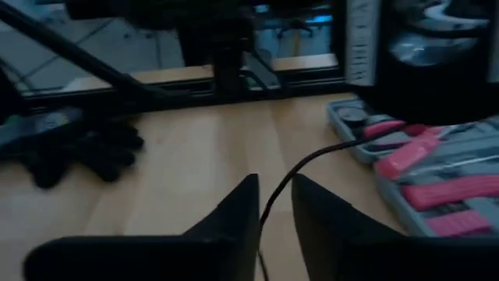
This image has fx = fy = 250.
Q1. Looking at the image, how far left or right of the fingertips is the round puck, in centimetres? Format: JSON Use signs: + is right.
A1. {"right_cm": 12.8}

Q2. Robot, how far forward along the gripper's pointing direction is the round puck from your fingertips, in centimetres? Format: JSON
A2. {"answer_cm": 24.4}

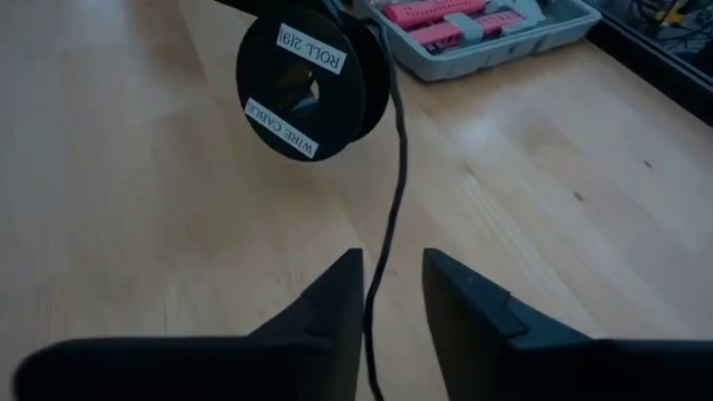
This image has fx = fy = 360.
Q3. Looking at the image, how far left or right of the fingertips is the small round black spool at (x=275, y=76), in centimetres? Format: JSON Positive means right.
A3. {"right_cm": -4.9}

Q4. Robot, how far forward along the gripper's pointing direction is the small round black spool at (x=275, y=76) from your fingertips, in centimetres? Format: JSON
A4. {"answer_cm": 7.9}

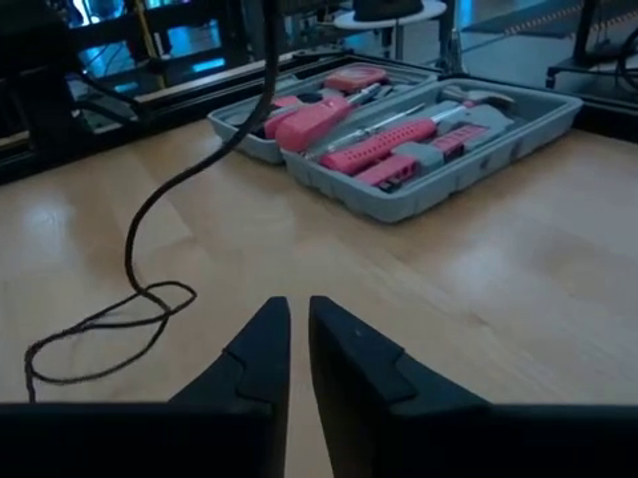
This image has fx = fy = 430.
Q5. Looking at the image, how far left or right of the fingertips is the tool tray at (x=406, y=77), in centimetres? Format: JSON Use signs: + is right.
A5. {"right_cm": 13.9}

Q6. Robot, how far forward along the gripper's pointing direction is the tool tray at (x=406, y=77) from your fingertips, in centimetres? Format: JSON
A6. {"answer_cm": 37.0}

